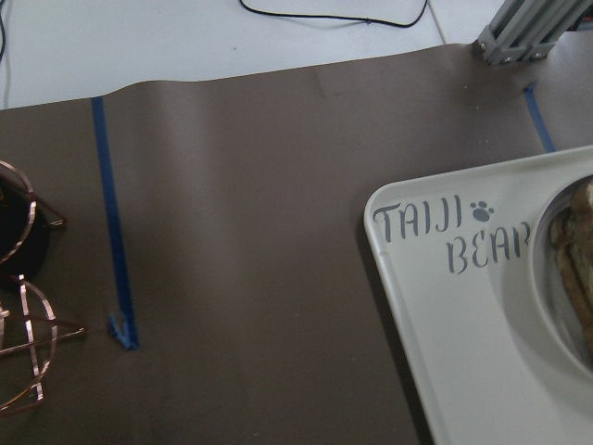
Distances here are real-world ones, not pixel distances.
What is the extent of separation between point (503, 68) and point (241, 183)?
0.288m

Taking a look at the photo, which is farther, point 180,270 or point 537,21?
point 537,21

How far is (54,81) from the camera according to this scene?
17.18 inches

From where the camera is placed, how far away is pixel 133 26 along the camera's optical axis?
47.1 cm

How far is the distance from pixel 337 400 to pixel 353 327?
0.057 m

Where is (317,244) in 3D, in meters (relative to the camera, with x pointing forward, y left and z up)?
(0.370, -0.018, -0.017)

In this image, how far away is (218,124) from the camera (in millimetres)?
398

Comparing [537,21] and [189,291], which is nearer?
[189,291]

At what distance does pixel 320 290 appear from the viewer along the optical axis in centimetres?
35.9

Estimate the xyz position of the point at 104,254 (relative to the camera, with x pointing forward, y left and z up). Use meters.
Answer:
(0.358, 0.160, -0.024)

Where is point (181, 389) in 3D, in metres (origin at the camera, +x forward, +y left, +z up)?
(0.331, 0.089, -0.127)

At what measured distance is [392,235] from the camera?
1.225 feet

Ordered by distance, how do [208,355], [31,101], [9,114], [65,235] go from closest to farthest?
[208,355]
[65,235]
[9,114]
[31,101]

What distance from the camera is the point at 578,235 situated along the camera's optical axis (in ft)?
1.171

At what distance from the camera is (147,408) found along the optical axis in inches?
12.86

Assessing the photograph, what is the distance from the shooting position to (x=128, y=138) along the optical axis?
0.389 meters

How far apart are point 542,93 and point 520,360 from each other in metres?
0.259

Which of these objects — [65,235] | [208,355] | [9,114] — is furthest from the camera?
[9,114]

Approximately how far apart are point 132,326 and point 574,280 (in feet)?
1.198

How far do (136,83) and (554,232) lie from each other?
40.4 centimetres

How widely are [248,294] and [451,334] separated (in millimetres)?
169

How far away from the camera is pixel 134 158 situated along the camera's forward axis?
38.3cm

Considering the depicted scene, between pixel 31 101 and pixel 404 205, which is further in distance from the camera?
pixel 31 101
